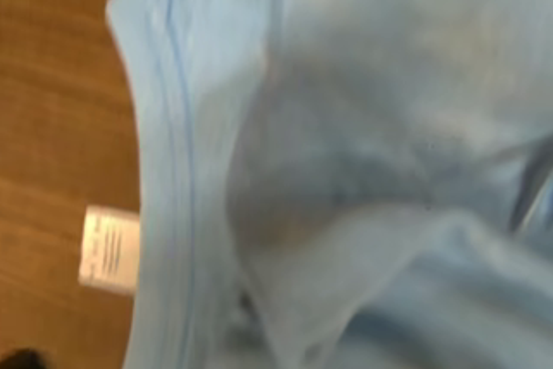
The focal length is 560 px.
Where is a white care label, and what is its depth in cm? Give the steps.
Position in the image: (111, 226)
Edges: (107, 289), (114, 210)
Size in the image = sqrt((114 - 107)^2 + (289 - 210)^2) = 79 px
Real size: about 2.9 cm
Depth = focal length * real size / size in the image = 560 * 2.9 / 79 = 20.6 cm
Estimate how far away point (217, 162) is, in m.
0.184
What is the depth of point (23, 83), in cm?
20.2
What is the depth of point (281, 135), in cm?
17.9
